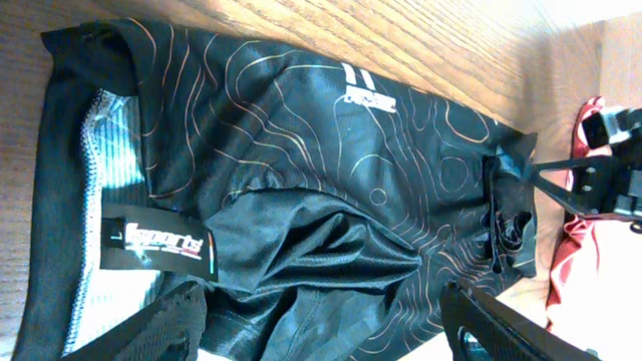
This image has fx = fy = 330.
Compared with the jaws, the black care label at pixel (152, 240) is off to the left.
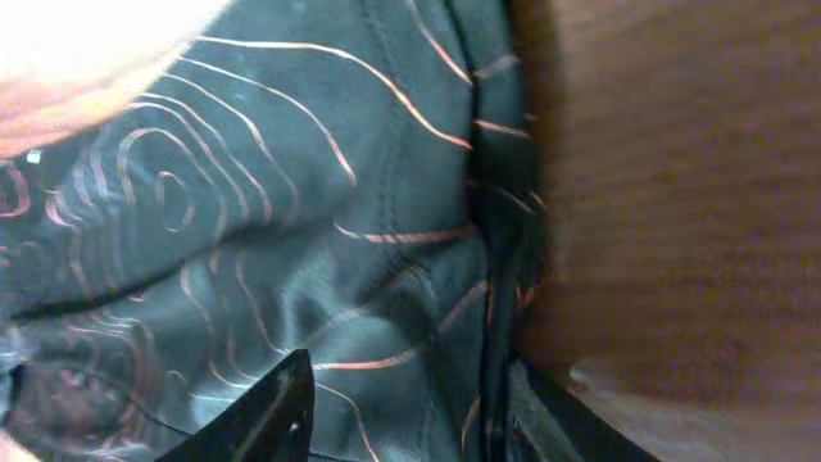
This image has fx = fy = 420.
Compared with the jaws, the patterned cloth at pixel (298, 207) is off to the left.
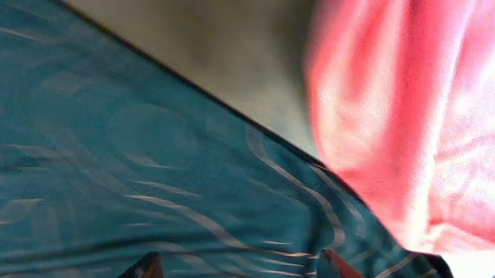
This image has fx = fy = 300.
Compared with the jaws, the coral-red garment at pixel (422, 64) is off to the right.
